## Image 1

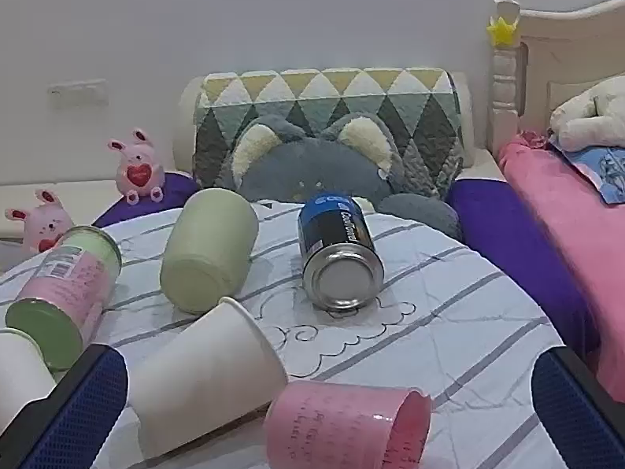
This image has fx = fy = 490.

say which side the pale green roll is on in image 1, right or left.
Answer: Left.
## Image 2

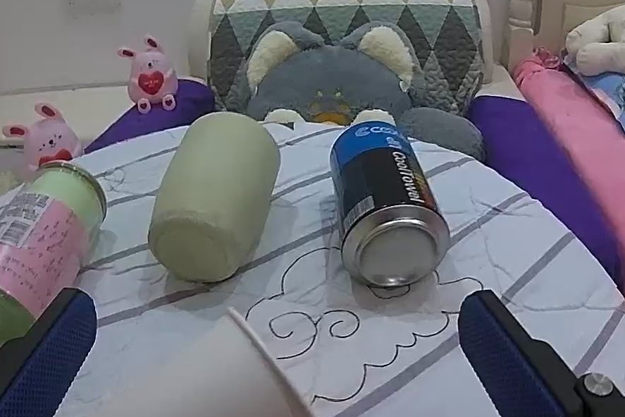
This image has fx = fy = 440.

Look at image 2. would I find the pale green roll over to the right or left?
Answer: Left.
